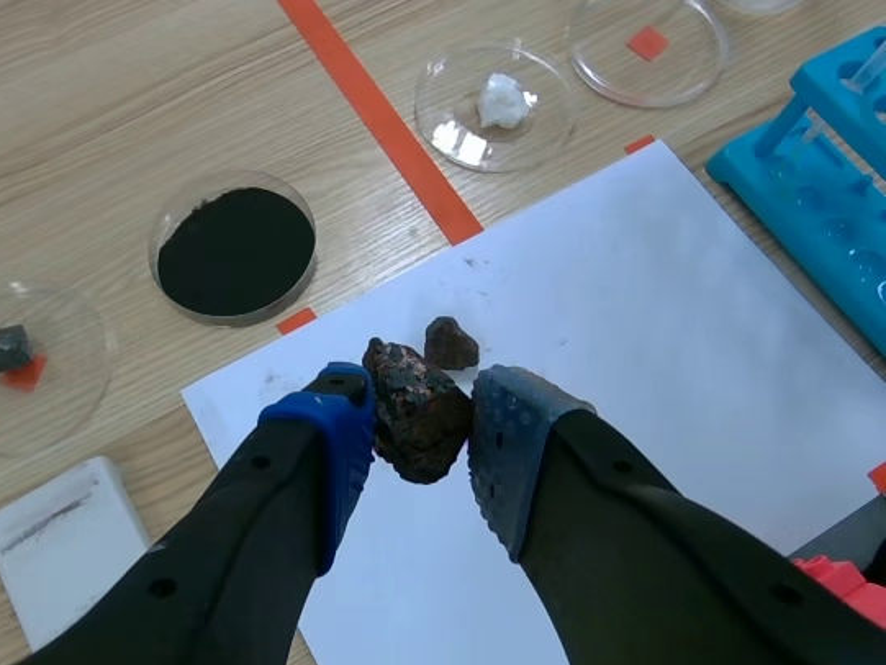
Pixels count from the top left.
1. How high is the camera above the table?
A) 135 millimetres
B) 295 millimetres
B
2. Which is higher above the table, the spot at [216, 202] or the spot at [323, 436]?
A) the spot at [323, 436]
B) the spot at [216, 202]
A
